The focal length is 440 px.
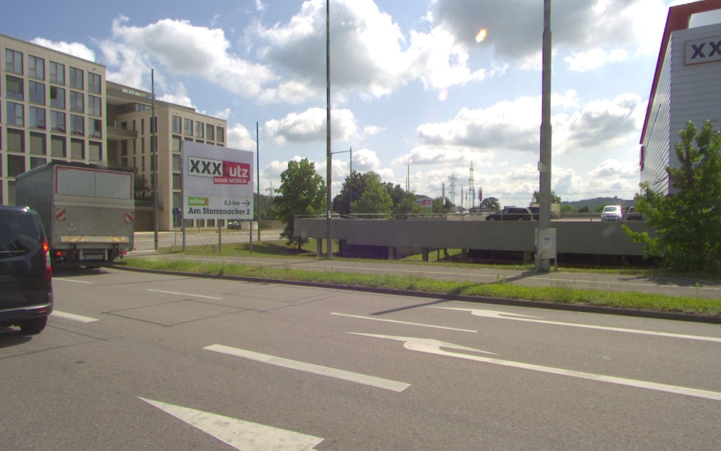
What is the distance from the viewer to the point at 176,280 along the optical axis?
13.5 metres

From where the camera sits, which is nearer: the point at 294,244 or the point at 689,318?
the point at 689,318

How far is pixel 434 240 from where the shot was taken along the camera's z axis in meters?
21.0

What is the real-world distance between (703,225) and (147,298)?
14.6 meters

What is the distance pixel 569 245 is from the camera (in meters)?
17.9

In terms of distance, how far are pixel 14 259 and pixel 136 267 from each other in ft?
39.8

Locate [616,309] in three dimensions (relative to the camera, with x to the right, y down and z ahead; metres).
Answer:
(4.74, 1.51, 7.96)

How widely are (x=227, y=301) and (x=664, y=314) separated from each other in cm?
842

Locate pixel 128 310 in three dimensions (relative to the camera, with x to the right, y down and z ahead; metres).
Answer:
(-4.42, 1.56, 8.42)

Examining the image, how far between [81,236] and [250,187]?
13358 mm

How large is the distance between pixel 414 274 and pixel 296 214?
27.7 m

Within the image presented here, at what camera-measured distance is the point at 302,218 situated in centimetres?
3700

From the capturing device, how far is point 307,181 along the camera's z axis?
4024cm

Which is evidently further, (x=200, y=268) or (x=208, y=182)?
(x=208, y=182)

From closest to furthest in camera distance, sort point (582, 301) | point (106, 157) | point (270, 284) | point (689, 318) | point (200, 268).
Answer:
point (689, 318), point (582, 301), point (270, 284), point (200, 268), point (106, 157)

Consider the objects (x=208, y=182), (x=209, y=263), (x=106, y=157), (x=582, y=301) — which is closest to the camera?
(x=582, y=301)

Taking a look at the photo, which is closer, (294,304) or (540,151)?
(294,304)

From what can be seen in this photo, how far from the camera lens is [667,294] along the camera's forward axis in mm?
8855

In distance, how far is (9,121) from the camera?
61.9 m

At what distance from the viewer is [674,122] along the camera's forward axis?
5847 centimetres

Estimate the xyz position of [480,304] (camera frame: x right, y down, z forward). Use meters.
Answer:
(2.54, 1.60, 9.14)

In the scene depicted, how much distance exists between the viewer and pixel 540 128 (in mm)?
13041

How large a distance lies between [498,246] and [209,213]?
54.2 feet
